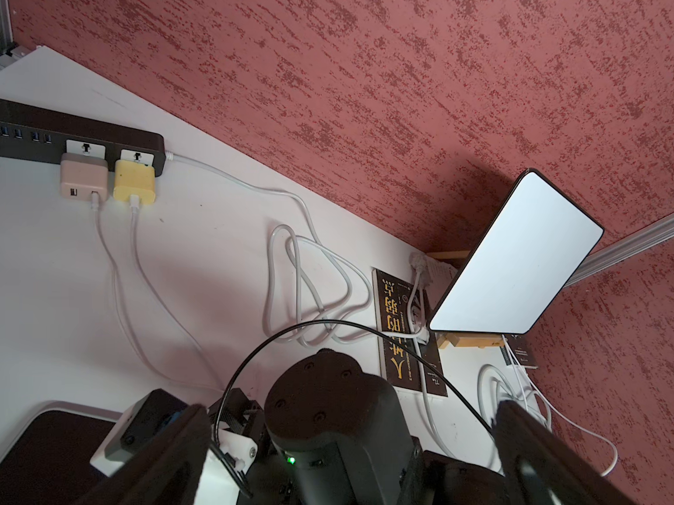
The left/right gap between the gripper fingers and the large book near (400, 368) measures 8 centimetres right.
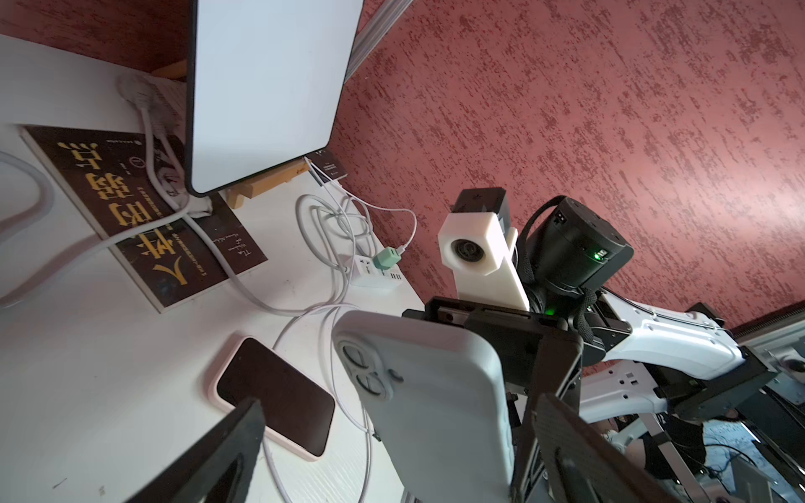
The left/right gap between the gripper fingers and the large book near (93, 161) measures 33 centimetres left.
